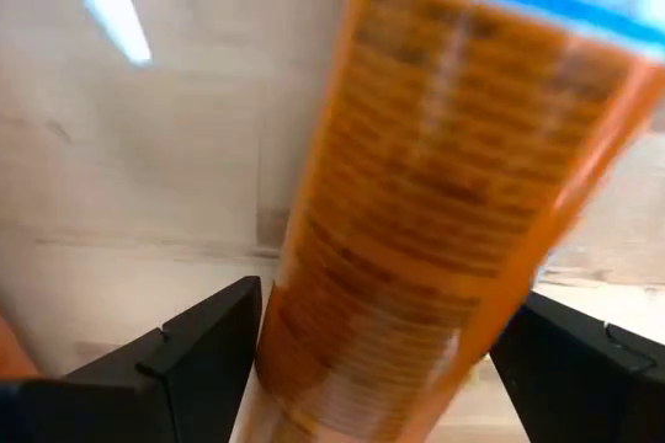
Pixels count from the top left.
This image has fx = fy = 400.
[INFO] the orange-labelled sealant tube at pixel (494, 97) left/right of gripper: right
